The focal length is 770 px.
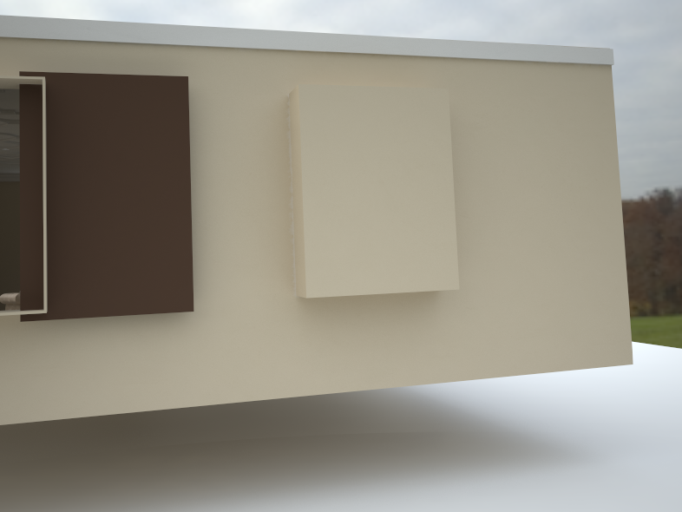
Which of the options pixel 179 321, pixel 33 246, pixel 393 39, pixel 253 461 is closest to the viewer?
pixel 33 246

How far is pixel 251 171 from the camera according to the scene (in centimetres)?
501

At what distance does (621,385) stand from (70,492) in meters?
6.17

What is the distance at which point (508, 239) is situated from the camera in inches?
220

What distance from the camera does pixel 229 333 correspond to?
4.96 m

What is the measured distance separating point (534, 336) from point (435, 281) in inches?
40.4

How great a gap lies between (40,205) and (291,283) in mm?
1632

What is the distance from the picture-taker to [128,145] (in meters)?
4.65

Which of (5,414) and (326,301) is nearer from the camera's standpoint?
(5,414)

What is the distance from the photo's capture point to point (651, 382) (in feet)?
30.1

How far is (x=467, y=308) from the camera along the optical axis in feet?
18.0

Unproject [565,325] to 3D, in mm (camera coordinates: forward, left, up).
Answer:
(5720, -1643, -506)

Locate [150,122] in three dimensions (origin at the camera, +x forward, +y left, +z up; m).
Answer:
(4.69, 1.18, 0.82)

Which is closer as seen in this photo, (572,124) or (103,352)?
(103,352)

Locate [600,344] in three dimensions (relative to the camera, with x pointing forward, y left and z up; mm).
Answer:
(5808, -1921, -647)

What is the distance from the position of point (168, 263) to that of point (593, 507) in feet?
9.97

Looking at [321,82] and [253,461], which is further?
[253,461]

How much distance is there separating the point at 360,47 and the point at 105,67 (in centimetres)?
172

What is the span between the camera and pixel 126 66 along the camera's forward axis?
4.77 meters

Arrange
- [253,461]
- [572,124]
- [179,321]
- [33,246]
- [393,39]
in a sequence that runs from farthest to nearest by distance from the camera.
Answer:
[253,461] > [572,124] > [393,39] > [179,321] > [33,246]

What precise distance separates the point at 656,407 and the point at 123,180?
19.0 feet

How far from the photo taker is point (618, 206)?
589 centimetres

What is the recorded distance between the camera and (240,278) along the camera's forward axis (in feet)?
16.4
